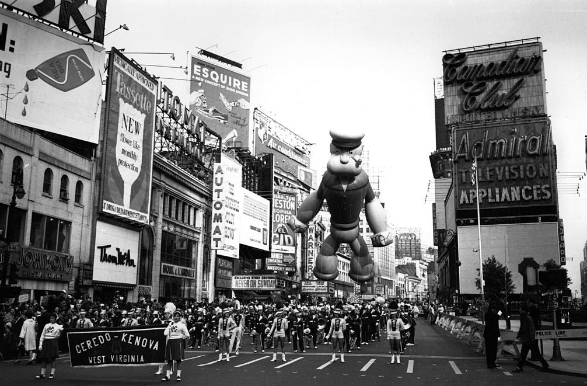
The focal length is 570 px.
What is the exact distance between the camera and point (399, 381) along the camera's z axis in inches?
540

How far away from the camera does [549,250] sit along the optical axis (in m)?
64.3

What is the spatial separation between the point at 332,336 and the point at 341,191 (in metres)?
4.85

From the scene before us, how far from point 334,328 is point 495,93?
56133 mm

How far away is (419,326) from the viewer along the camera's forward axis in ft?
147

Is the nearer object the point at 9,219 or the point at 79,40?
the point at 9,219

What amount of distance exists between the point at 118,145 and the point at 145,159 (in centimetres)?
367

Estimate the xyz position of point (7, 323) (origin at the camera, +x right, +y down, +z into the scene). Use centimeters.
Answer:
(-949, 434, 1904)

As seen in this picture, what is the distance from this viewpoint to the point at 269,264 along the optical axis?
75683 millimetres

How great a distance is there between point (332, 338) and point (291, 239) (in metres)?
59.6

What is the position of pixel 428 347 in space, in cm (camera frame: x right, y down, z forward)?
(573, 656, 2425)

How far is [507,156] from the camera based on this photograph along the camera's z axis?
6531 cm

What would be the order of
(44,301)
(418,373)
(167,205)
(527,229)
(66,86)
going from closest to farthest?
(418,373)
(44,301)
(66,86)
(167,205)
(527,229)

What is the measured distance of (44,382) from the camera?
1353cm

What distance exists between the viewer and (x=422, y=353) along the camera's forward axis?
21492 millimetres

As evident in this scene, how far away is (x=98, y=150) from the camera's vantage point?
3757 centimetres

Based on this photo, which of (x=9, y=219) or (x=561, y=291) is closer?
(x=9, y=219)

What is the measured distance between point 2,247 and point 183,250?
24483mm

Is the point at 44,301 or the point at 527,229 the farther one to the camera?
the point at 527,229

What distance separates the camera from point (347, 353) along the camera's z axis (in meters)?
21.7

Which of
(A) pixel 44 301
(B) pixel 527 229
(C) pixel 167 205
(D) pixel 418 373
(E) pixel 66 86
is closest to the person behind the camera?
(D) pixel 418 373

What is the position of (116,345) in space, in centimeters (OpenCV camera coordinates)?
(-447, 384, 1445)

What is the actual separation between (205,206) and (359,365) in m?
42.2
